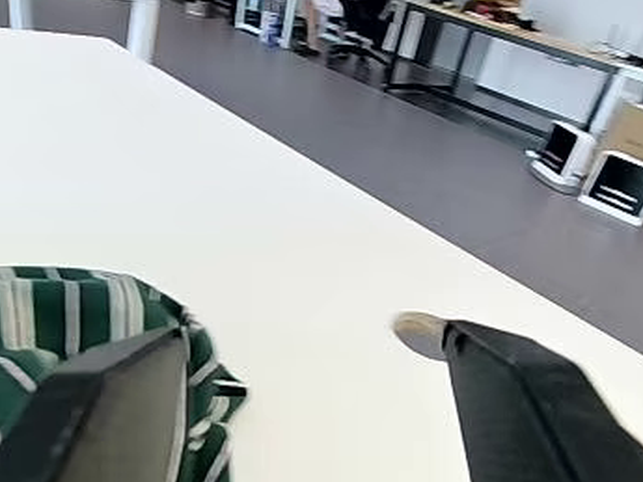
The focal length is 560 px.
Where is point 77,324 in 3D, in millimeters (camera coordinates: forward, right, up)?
(258, -111, -38)

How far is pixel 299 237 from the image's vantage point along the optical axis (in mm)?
427

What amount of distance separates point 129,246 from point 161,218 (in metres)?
0.04

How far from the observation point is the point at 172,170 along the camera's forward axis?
0.48 m

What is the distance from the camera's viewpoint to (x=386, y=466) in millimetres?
259

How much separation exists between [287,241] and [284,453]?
19.5cm

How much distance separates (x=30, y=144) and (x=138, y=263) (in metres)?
0.18

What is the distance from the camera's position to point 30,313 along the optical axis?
0.828 ft

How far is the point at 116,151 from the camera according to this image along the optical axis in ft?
1.62

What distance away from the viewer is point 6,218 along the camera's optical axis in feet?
1.23

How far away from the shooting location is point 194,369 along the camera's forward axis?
0.877 feet

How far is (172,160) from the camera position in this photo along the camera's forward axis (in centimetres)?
50.2

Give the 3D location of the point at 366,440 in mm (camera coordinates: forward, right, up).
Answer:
(270, 22, -97)

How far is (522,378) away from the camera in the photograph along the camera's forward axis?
0.236ft

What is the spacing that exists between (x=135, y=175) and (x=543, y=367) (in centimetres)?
43.4

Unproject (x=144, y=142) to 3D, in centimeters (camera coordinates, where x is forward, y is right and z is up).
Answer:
(52.2, -16.0, 8.9)
